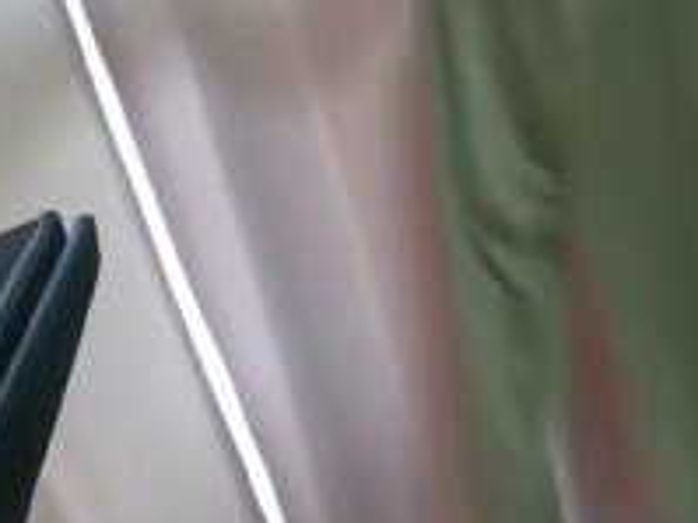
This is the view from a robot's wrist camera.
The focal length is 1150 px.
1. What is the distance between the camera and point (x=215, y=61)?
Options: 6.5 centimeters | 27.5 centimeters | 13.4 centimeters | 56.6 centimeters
56.6 centimeters
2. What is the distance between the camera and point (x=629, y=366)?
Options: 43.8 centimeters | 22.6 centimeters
43.8 centimeters
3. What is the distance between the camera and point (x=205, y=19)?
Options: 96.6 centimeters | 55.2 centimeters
55.2 centimeters
